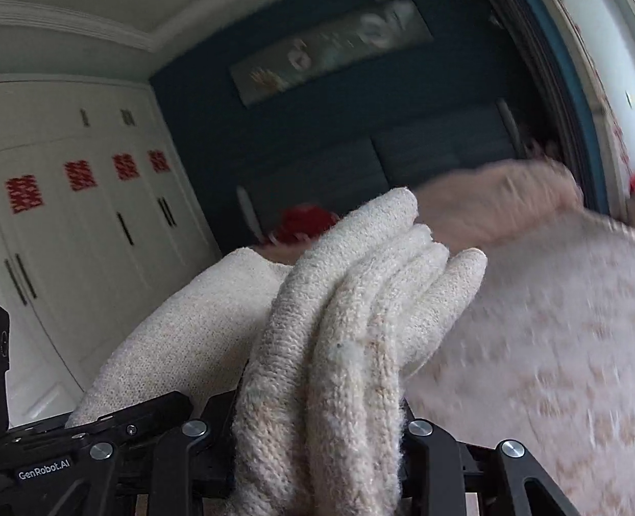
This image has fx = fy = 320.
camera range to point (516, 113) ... 1.67 meters
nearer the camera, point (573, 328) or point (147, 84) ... point (573, 328)
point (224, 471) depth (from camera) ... 0.06 meters
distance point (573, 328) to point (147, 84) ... 3.02 meters
